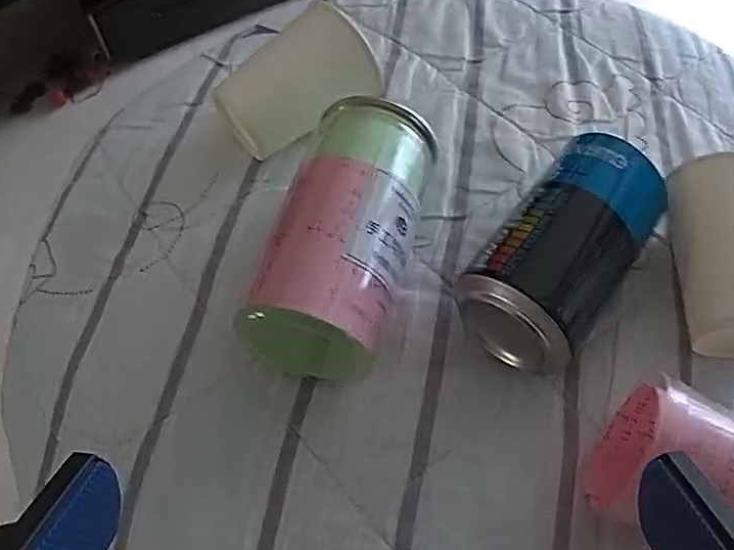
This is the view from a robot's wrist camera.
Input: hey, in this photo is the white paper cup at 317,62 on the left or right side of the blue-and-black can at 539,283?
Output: left
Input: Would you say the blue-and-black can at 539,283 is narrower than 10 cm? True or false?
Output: true
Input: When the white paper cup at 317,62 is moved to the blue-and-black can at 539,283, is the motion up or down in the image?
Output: down
